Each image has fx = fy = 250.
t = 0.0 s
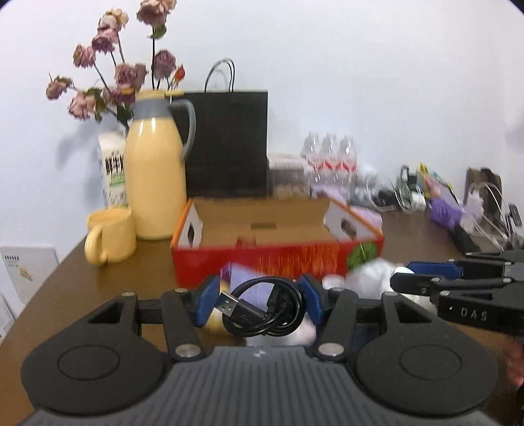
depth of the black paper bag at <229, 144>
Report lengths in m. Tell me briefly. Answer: About 0.608m from the camera.
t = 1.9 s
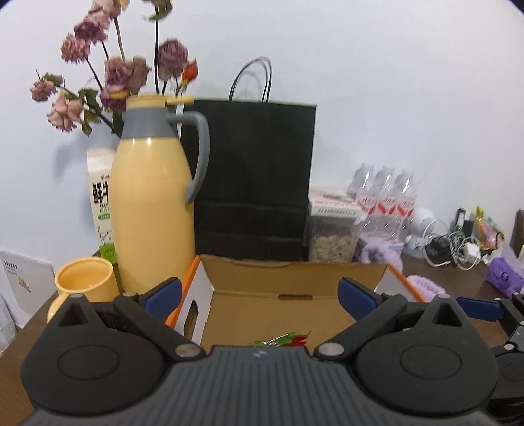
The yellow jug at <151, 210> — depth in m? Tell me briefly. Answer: About 0.309m.
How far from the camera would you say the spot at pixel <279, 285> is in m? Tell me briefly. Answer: The spot at pixel <279, 285> sits about 0.391m away.
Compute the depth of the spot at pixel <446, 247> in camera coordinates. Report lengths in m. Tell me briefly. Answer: Looks like 0.554m.
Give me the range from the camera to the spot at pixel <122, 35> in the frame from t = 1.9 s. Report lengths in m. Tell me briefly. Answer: Maybe 0.425m.
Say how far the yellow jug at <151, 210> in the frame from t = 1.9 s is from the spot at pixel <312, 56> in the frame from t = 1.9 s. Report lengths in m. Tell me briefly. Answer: That's roughly 0.488m.
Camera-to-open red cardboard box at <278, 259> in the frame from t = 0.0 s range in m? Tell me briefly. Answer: About 0.339m.
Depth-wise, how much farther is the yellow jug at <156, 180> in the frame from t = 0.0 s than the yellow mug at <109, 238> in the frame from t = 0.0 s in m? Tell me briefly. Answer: 0.077m farther.
